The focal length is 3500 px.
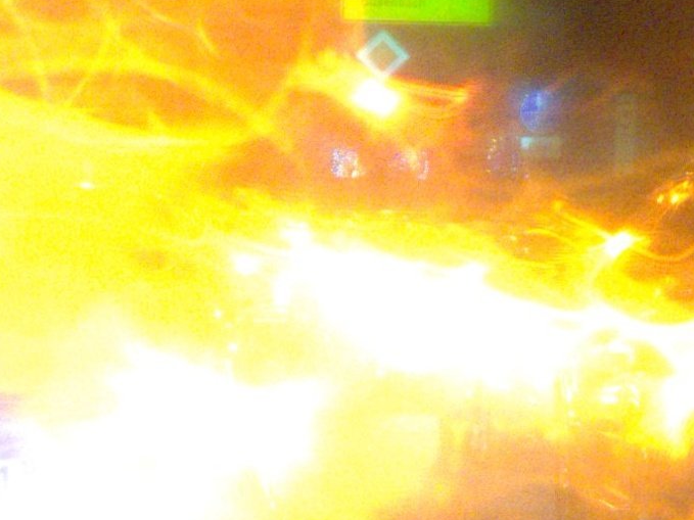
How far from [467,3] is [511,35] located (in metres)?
0.81

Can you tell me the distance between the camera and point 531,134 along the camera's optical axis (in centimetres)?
4858

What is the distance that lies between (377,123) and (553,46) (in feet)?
15.4

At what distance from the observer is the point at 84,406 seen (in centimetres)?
772

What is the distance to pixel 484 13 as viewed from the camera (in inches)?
2065

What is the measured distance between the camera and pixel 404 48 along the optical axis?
172ft

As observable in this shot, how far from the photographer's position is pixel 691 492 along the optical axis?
39.1 feet

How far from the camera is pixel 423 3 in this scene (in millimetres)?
52352

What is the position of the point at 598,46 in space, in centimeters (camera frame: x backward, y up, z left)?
(-4849, 293, -346)

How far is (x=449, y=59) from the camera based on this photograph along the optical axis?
52.5 metres

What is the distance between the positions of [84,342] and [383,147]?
4485 centimetres

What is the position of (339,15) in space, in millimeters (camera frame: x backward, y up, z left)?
(-52391, 3629, 115)

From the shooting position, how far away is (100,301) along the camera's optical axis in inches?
308

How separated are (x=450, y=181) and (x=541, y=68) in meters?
4.36

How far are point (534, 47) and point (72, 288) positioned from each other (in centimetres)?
4501

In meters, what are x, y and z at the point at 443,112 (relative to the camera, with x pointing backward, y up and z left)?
(-52.51, 2.19, -1.43)

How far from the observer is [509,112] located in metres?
52.5
